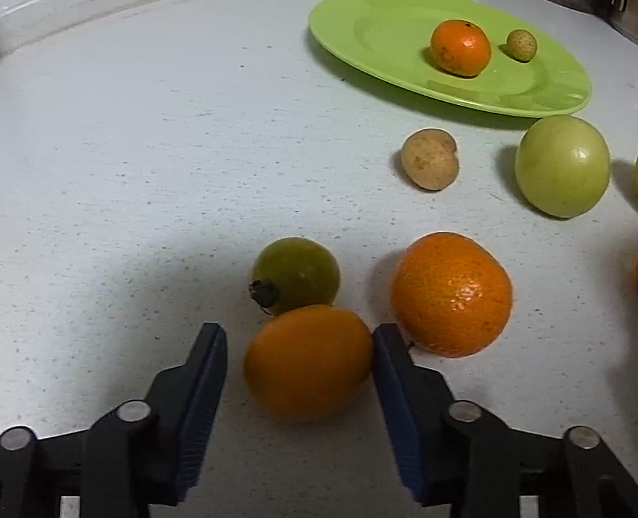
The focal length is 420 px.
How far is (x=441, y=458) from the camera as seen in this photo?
0.232 feet

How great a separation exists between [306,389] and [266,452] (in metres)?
0.031

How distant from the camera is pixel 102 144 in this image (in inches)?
7.88

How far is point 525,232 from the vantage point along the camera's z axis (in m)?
0.175

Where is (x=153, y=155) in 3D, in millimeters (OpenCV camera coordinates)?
(-84, -52, 195)

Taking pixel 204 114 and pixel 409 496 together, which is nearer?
pixel 409 496

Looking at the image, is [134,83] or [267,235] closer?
[267,235]

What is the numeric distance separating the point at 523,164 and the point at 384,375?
12.8 centimetres

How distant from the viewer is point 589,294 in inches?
6.09

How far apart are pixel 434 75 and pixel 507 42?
97 millimetres

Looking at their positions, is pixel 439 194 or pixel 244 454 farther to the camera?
pixel 439 194

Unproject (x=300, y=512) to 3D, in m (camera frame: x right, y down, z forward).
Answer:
(-0.004, 0.074, 0.105)

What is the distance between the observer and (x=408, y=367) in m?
0.097

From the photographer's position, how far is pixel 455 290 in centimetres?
11.4

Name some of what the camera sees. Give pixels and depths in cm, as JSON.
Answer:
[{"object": "lime-green oval plate", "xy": [393, 38], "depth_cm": 28.2}, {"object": "smooth orange kumquat-like fruit", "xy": [307, 362], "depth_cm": 10.4}, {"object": "large bumpy orange", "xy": [452, 294], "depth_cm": 11.4}, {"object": "dark green fruit", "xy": [298, 275], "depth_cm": 12.9}]

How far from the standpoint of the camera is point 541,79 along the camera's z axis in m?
0.258

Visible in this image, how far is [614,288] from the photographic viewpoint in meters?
0.157

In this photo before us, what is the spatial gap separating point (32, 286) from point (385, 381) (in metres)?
0.143
